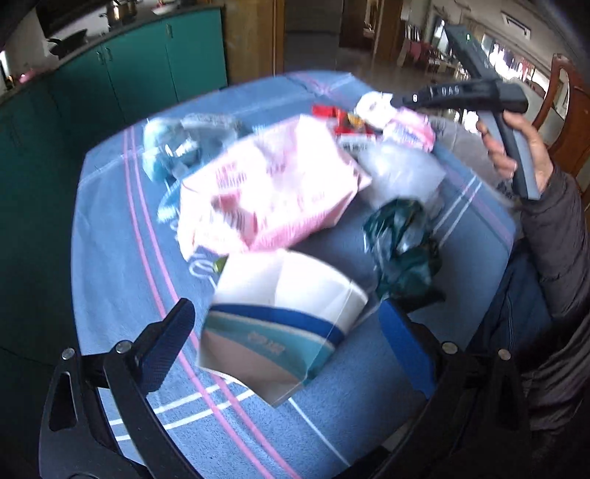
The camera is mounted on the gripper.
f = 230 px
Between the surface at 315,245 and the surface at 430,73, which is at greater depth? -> The surface at 430,73
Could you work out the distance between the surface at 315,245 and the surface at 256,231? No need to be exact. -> 6 centimeters
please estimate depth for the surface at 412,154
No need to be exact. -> 16 centimeters
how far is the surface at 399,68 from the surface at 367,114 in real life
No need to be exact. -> 409 centimeters
